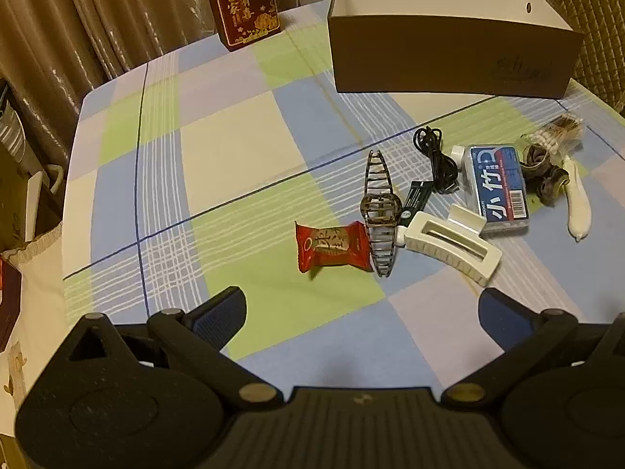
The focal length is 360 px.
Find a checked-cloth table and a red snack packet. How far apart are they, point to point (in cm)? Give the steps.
Checked-cloth table: pixel (226, 149), depth ~ 41.6 cm
Red snack packet: pixel (332, 245), depth ~ 31.1 cm
Gap across the image ~ 17.8 cm
Depth gap = 41.6 - 31.1 = 10.5 cm
Total distance = sqrt(gap across the image**2 + depth gap**2) = sqrt(17.8**2 + 10.5**2) = 20.7 cm
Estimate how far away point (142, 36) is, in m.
1.115
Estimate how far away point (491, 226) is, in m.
0.315
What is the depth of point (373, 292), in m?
0.305
